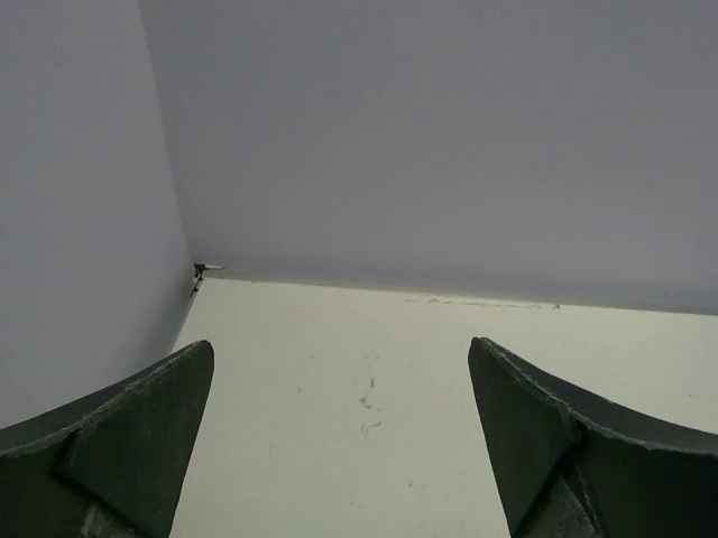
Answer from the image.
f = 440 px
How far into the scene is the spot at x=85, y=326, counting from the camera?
The spot at x=85, y=326 sits about 502 mm away.
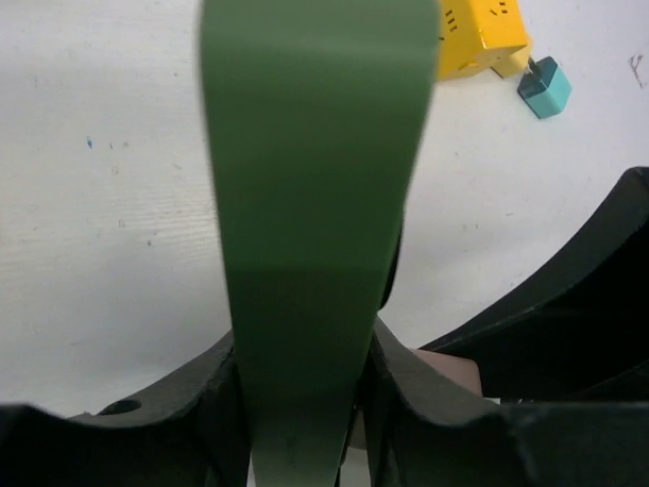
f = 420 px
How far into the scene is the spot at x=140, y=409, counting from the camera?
The spot at x=140, y=409 sits about 72 mm away.
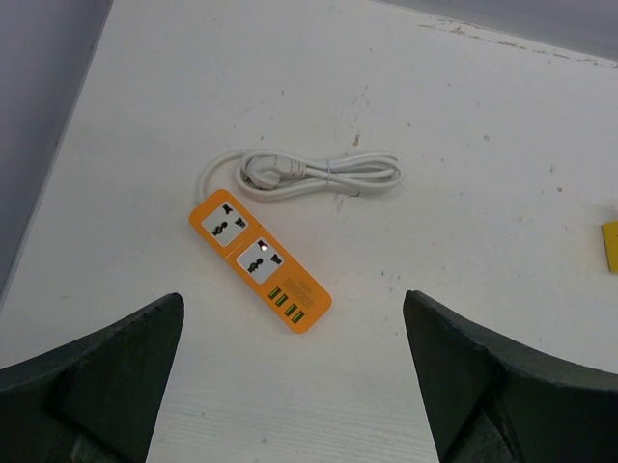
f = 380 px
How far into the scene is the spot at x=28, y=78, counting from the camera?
The spot at x=28, y=78 sits about 378 mm away.
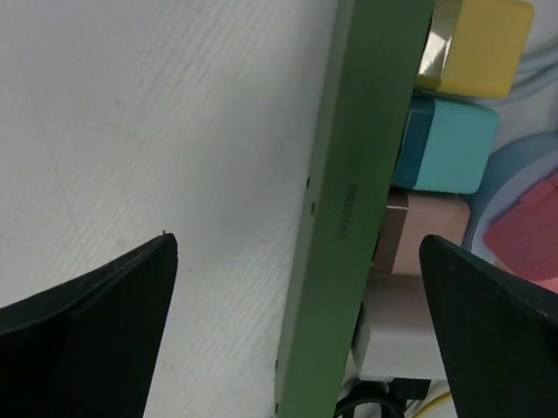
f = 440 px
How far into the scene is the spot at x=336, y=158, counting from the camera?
The spot at x=336, y=158 sits about 172 mm away.
